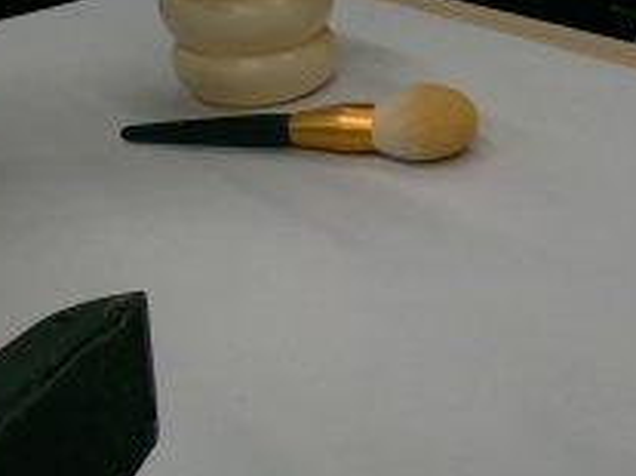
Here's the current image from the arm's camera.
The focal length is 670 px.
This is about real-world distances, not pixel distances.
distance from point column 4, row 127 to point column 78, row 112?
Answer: They're about 4.1 cm apart.
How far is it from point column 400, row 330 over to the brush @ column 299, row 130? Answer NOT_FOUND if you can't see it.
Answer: About 14.8 cm.
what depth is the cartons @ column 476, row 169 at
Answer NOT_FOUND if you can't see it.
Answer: NOT_FOUND
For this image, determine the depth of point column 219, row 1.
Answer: 37.8 cm or so.
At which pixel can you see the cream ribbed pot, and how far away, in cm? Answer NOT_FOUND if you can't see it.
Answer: column 241, row 4, 37.7 cm
